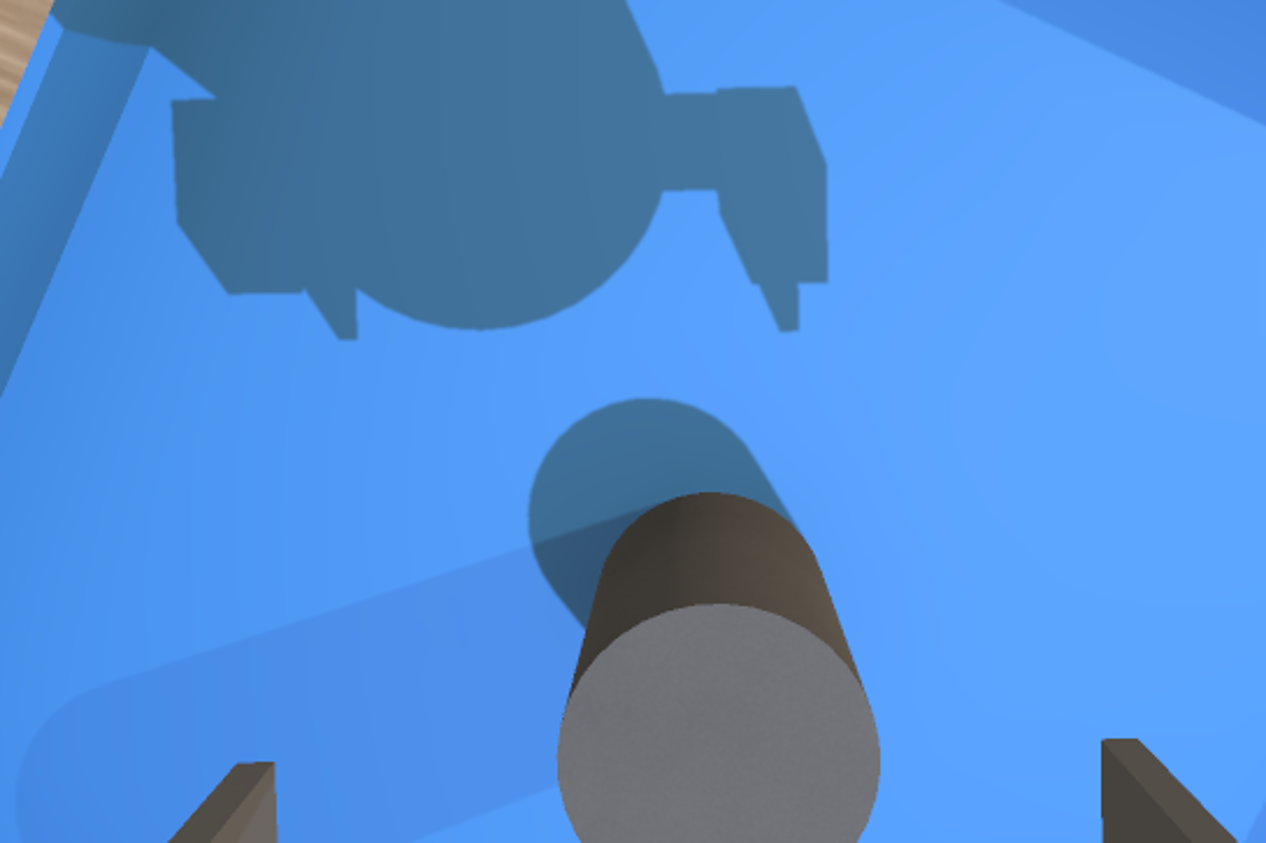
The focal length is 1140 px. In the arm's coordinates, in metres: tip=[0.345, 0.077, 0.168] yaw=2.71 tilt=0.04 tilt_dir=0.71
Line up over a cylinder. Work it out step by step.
Cylinder: at (716, 693)
Going straight down, the gripper lands at: (691, 490)
Gap right in the picture ≈ 0.003 m
Gap up in the picture ≈ -0.014 m
Picture right, in the arm's axes = (cos(yaw), sin(yaw)) = (cos(2.71), sin(2.71)) = (-0.908, 0.418)
Picture up, in the arm's axes = (-sin(yaw), cos(yaw)) = (-0.418, -0.908)
Move = gap right * picture right + gap up * picture up = 0.003 * (-0.908, 0.418) + (-0.014) * (-0.418, -0.908) = (0.003, 0.014) m
Target = tip + move = (0.345, 0.077) + (0.003, 0.014) = (0.348, 0.091) m
Length of the move = sqrt(0.003^2 + 0.014^2) = 0.014 m
Lined up before moving (within 0.02 m)? 0.014 < 0.02, so yes
